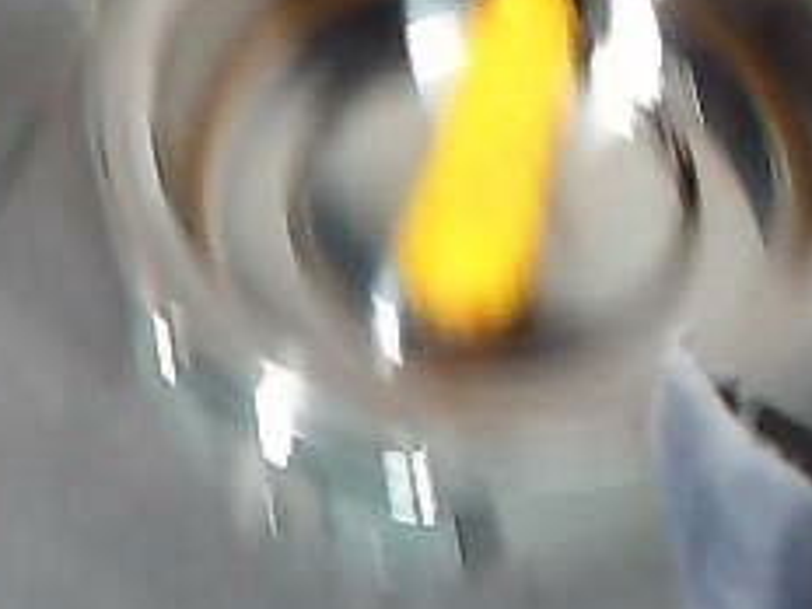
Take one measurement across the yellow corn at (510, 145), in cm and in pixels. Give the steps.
Physical size: about 4.1 cm
Edge pixels: (432, 129), (559, 156)
Size in the image = sqrt((559 - 432)^2 + (156 - 129)^2) = 130 px
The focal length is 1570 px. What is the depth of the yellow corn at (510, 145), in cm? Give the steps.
Distance from the camera = focal length * physical size / size in the image = 1570 * 4.1 / 130 = 49.5 cm
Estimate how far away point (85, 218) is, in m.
0.59
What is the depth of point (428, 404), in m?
0.40
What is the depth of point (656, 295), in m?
0.51
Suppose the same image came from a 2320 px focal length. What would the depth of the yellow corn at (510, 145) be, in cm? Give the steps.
Distance from the camera = focal length * physical size / size in the image = 2320 * 4.1 / 130 = 73.2 cm
